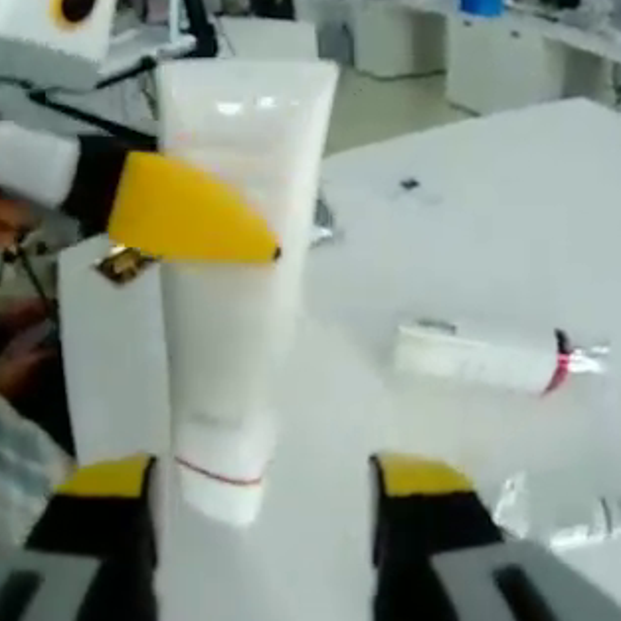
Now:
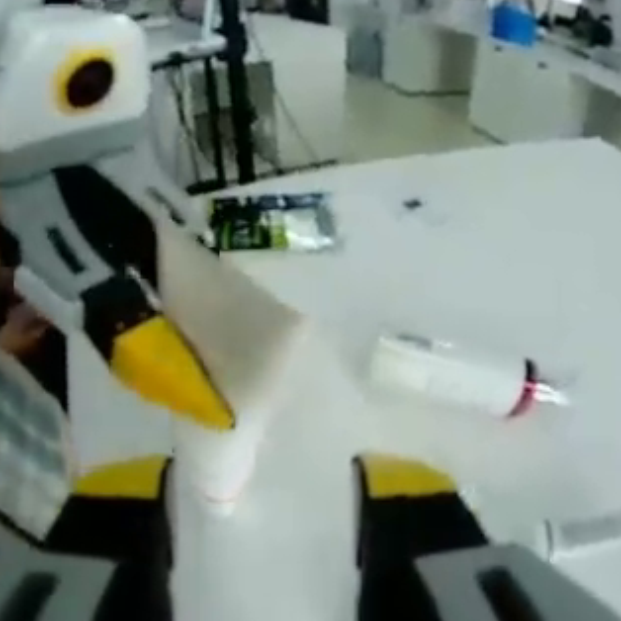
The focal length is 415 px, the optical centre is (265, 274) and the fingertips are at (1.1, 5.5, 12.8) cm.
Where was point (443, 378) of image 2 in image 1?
[471, 361]
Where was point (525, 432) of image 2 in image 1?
[561, 406]
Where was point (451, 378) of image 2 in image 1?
[479, 360]
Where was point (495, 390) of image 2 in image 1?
[529, 368]
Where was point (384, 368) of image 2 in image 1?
[407, 357]
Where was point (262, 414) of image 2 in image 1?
[271, 412]
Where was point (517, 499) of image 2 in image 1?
[563, 477]
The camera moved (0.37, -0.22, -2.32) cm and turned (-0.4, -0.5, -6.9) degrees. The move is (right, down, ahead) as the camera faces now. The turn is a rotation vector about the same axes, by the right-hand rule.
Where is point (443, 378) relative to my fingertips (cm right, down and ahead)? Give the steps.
In image 1: (471, 361)
Lens distortion: too large to triangulate
Depth by eye: about 26.2 cm
Right of the camera: about 12.3 cm
Down from the camera: about 7.2 cm
From the fingertips = (right, down, depth) - fingertips = (12.3, 7.2, 26.2) - (1.1, 5.5, 12.8) = (11.2, 1.7, 13.4) cm
Between the fingers? no
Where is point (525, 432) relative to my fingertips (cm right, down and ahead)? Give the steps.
In image 1: (561, 406)
Lens distortion: too large to triangulate
Depth by eye: about 24.7 cm
Right of the camera: about 19.2 cm
Down from the camera: about 11.7 cm
From the fingertips = (right, down, depth) - fingertips = (19.2, 11.7, 24.7) - (1.1, 5.5, 12.8) = (18.1, 6.2, 11.9) cm
Between the fingers? no
